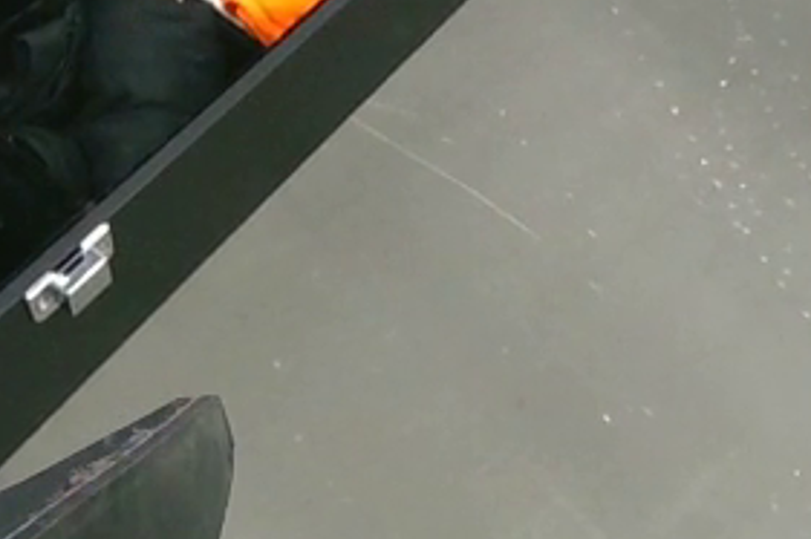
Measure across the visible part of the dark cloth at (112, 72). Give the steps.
Actual span ~ 7.2 cm
Opposite edges: (26, 148), (193, 1)
Span in the image = sqrt((193 - 26)**2 + (148 - 1)**2) = 222 px
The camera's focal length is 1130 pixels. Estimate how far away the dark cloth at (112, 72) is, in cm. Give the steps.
Distance = focal length * actual span / span in the image = 1130 * 7.2 / 222 = 36.6 cm
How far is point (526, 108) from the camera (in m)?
0.469
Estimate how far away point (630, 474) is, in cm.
39.7
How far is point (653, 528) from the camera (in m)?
0.389
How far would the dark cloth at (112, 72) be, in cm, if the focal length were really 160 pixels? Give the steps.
Distance = focal length * actual span / span in the image = 160 * 7.2 / 222 = 5.2 cm
